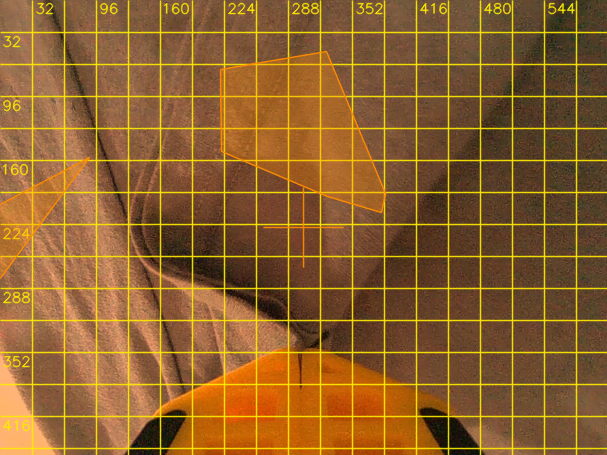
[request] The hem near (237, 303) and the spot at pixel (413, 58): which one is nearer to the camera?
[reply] the spot at pixel (413, 58)
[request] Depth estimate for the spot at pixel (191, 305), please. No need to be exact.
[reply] approximately 128 millimeters
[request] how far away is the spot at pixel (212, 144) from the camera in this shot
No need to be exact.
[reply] approximately 101 millimeters
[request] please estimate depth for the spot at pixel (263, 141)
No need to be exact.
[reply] approximately 97 millimeters
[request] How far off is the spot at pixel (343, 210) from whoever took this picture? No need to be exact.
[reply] approximately 97 millimeters
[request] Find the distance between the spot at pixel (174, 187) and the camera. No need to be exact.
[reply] approximately 110 millimeters
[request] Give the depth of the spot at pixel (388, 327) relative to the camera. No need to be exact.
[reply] approximately 111 millimeters
